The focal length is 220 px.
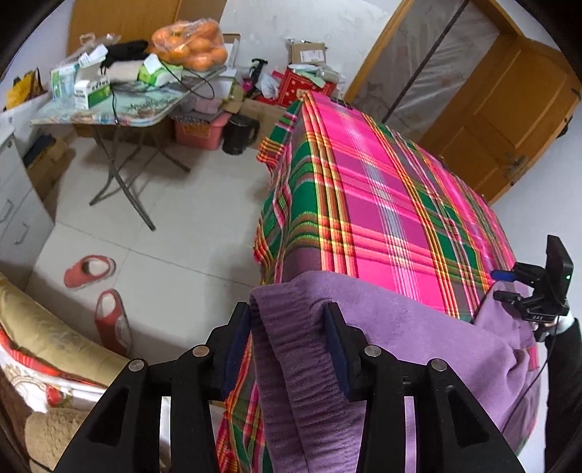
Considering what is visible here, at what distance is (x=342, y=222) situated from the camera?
183mm

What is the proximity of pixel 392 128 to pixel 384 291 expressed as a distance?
196.2 centimetres

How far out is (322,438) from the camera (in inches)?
3.27

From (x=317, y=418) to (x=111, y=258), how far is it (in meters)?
0.950

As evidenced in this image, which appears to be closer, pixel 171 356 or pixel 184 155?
pixel 171 356

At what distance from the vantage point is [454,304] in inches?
7.50

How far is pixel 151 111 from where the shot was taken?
1.225 ft

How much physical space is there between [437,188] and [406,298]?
0.311m

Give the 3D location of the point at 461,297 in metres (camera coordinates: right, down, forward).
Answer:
(0.202, 0.055, 0.204)

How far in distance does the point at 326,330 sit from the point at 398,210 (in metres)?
0.181

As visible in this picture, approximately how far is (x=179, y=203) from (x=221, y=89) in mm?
694

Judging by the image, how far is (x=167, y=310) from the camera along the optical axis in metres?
0.706

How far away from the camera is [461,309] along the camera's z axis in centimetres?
19.2

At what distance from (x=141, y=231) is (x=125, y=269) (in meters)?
0.180

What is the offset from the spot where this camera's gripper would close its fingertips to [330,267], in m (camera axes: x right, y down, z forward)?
(0.029, -0.023, 0.025)

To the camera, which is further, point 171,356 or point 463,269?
point 171,356

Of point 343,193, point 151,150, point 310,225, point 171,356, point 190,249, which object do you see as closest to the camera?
point 310,225

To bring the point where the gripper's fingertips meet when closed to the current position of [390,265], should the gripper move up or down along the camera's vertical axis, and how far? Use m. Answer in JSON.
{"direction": "up", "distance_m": 0.021}

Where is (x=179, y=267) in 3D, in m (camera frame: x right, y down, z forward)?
(-0.429, 0.069, 0.798)

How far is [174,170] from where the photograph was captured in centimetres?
101.1

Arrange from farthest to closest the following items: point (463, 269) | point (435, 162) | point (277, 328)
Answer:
point (435, 162), point (463, 269), point (277, 328)

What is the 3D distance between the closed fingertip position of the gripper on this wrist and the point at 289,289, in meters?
0.015

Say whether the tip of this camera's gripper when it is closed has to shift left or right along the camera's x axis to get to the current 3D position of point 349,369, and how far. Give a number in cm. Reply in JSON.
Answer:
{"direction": "right", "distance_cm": 2.2}

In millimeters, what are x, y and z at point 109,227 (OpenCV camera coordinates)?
(-782, -99, 743)

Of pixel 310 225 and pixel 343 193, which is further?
pixel 343 193

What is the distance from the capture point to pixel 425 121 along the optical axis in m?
1.427

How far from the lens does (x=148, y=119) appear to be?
358mm
